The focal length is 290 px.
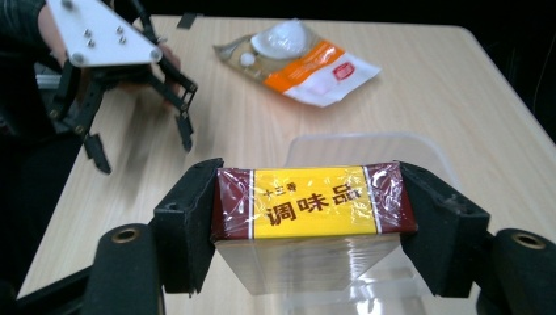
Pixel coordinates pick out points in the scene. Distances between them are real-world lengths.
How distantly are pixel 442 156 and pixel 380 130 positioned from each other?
13.5cm

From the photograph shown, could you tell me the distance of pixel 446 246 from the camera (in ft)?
0.23

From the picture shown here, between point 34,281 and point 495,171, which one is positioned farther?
point 495,171

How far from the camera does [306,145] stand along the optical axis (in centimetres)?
24.5

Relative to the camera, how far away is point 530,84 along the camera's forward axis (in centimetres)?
118.3

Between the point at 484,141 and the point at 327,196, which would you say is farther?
the point at 484,141

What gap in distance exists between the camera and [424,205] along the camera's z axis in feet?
0.25

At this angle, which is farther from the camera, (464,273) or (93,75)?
(93,75)

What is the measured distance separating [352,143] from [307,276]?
136 millimetres

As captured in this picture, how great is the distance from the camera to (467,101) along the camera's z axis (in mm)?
420

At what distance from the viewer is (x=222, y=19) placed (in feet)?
1.63

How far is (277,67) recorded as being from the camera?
1.293 feet

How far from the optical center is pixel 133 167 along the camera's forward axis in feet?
1.04

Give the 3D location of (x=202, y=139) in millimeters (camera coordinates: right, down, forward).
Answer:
(-91, -21, 345)

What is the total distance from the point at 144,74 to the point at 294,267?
239 millimetres

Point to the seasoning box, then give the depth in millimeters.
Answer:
[306,200], 81 millimeters

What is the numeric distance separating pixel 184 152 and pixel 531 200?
0.41m

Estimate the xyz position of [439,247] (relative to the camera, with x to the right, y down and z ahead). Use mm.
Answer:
(41, 23, 72)
